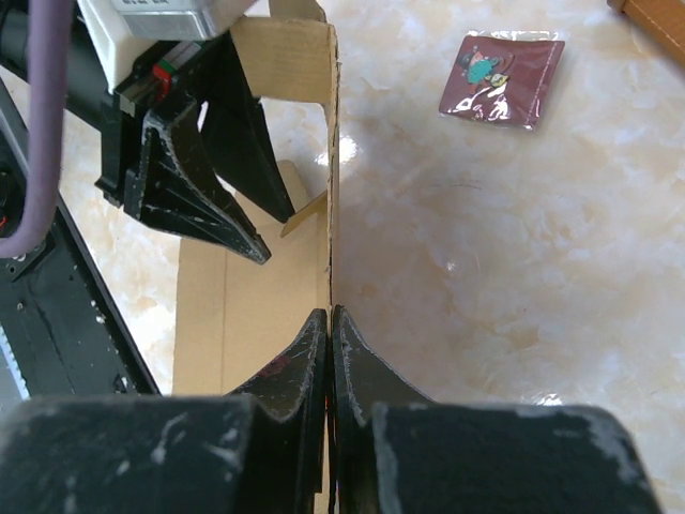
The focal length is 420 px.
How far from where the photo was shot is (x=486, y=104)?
0.292 metres

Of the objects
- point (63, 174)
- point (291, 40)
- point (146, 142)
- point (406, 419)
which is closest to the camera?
point (406, 419)

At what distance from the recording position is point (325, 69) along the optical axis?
163 mm

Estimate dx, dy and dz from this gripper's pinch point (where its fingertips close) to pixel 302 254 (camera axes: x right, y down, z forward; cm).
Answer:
(-2.8, -2.5, 18.2)

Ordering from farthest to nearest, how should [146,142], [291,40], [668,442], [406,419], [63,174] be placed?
[63,174] > [668,442] > [146,142] > [291,40] > [406,419]

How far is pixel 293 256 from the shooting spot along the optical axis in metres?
0.333

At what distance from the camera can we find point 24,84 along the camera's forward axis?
0.468 metres

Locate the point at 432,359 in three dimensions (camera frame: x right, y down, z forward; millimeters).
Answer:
(64, 70, 298)

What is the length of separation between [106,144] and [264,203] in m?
0.104

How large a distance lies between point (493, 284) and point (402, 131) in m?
0.132

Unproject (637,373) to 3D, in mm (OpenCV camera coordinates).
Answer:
(183, 70, 257)

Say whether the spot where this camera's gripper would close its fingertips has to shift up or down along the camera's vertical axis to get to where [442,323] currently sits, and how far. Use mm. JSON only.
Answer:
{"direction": "down", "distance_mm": 25}

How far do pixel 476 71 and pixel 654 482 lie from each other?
0.943 ft

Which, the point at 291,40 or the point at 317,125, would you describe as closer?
the point at 291,40

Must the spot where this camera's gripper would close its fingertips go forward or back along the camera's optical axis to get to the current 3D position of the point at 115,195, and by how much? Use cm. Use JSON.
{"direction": "forward", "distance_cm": 7.8}

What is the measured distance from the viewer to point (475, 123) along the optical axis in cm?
30.1

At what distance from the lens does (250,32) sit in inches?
6.66

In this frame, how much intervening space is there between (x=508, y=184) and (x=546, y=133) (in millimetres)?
42

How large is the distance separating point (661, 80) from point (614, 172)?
0.064 metres

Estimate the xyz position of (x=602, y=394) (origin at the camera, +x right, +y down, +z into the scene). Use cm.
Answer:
(16.4, 8.5, 26.2)

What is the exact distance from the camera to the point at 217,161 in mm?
263

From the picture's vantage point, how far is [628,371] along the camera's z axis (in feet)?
0.849

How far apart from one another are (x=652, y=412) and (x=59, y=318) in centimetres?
50.0

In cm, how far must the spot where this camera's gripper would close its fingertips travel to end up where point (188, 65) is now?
12.4

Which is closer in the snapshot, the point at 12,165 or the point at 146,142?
the point at 146,142

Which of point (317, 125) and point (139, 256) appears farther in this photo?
point (139, 256)

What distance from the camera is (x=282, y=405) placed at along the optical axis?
0.226 feet
